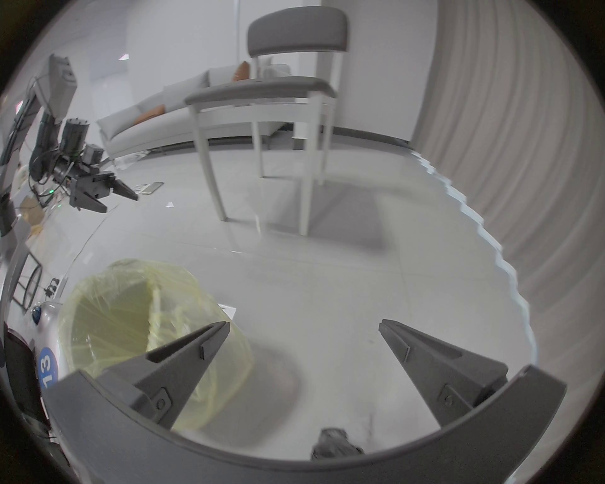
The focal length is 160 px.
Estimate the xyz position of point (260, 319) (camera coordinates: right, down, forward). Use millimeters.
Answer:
(-103, 190, 372)

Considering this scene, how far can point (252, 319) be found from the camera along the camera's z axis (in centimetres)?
37.1

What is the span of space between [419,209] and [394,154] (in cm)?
96.6

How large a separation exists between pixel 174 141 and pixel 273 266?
1.62 metres

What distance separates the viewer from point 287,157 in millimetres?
1066

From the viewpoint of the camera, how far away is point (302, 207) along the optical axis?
482 mm

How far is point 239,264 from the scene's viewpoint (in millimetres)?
477

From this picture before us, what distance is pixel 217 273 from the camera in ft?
1.48

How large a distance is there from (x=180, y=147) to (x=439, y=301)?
7.850 ft

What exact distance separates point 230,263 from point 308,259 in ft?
0.79

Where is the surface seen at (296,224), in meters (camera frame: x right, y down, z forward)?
(-0.020, -0.066, 0.598)

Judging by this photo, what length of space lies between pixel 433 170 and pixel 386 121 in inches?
30.19

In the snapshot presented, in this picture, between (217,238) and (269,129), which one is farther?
(269,129)

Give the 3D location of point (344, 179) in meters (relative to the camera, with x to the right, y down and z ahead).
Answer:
(0.239, -0.353, 0.861)

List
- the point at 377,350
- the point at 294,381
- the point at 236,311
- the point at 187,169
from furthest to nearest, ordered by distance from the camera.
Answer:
the point at 187,169, the point at 236,311, the point at 377,350, the point at 294,381

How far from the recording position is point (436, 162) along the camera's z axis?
3.578 ft

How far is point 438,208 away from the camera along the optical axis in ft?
2.42

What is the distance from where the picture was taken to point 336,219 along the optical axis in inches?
24.69

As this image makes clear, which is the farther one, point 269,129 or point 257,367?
point 269,129

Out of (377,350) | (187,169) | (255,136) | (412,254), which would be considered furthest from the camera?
(187,169)

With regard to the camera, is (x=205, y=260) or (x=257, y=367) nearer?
(x=257, y=367)

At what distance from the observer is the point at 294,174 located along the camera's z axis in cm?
87.7

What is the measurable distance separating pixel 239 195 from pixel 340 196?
0.48m
